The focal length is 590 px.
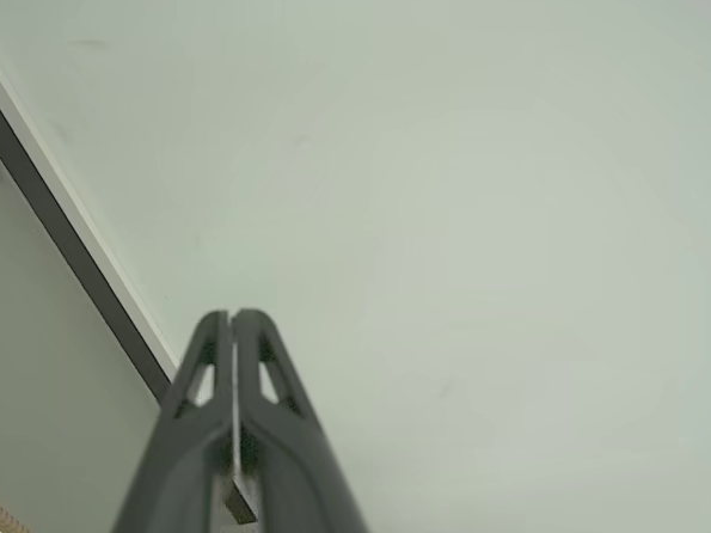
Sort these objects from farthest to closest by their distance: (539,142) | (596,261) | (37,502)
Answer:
(596,261) > (539,142) > (37,502)

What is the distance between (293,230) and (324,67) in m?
0.203

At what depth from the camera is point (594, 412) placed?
0.907m

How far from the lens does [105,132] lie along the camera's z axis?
0.679 meters

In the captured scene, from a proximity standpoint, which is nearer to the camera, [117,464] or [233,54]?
[233,54]

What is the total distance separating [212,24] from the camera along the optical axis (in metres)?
0.629

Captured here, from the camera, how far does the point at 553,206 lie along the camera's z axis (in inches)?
29.53

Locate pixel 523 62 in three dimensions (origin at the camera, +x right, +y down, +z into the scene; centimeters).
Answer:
(17.3, -21.4, 66.8)

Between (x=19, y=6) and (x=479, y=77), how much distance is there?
0.520m

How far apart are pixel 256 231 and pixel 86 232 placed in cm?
23.1

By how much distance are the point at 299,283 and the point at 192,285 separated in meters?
0.149

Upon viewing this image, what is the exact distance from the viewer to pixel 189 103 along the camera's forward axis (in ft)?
2.193

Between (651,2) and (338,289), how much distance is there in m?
0.452

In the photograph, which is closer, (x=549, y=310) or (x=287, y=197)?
(x=287, y=197)

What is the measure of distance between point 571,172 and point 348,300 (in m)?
0.303

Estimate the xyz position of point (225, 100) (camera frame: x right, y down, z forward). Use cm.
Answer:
(-15.0, -19.4, 66.9)

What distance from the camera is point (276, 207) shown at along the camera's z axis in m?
0.738

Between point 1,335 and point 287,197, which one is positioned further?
point 287,197

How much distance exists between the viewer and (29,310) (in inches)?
26.25

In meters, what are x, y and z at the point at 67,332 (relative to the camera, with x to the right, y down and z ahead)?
(-0.384, 0.090, 0.725)

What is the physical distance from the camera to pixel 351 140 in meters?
0.700

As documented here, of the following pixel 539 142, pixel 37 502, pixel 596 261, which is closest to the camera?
pixel 37 502

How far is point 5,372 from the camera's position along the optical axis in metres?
0.598
